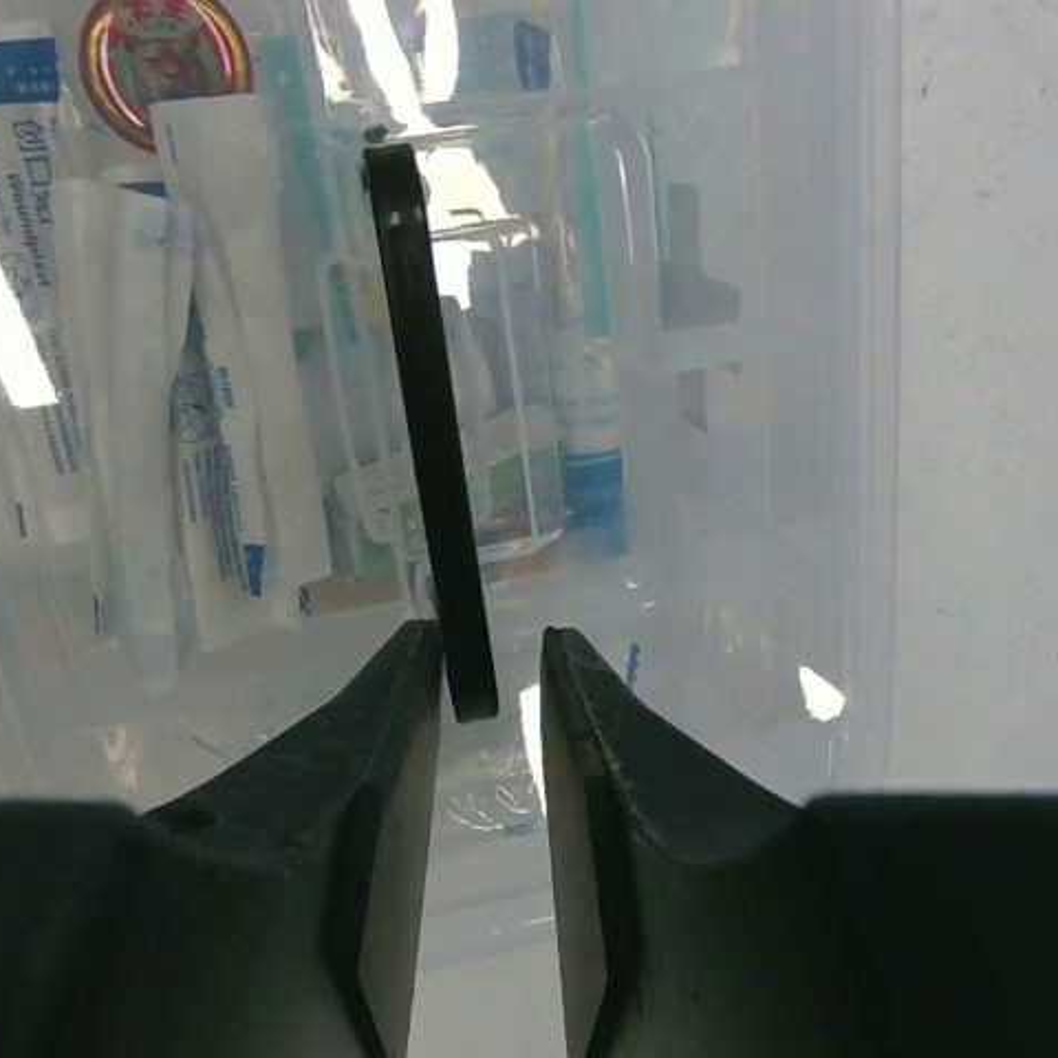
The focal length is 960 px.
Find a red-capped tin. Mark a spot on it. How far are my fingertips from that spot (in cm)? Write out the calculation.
Where the fingertips would meet: at (487, 645), depth ~ 14.9 cm
Red-capped tin: at (206, 65), depth ~ 14.6 cm
Ahead = object depth - fingertip depth = 14.6 - 14.9 = -0.3 cm
Right of the fingertips ~ -4.3 cm
Down from the fingertips ~ -9.0 cm
Distance = sqrt(ahead**2 + right**2 + down**2) = sqrt((-0.3)**2 + (-4.3)**2 + (-9.0)**2) = 10.0 cm
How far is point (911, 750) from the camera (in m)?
0.365
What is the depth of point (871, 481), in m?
0.323
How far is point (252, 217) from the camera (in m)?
0.150
